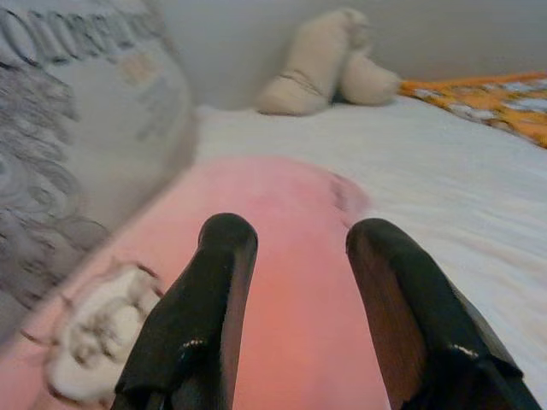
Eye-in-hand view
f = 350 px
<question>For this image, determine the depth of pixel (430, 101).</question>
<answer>1117 mm</answer>
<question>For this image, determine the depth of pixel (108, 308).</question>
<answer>221 mm</answer>
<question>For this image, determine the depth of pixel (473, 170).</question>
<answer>695 mm</answer>
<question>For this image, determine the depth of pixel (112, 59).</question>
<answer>515 mm</answer>
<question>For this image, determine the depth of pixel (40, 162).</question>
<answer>304 mm</answer>
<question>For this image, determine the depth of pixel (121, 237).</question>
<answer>274 mm</answer>
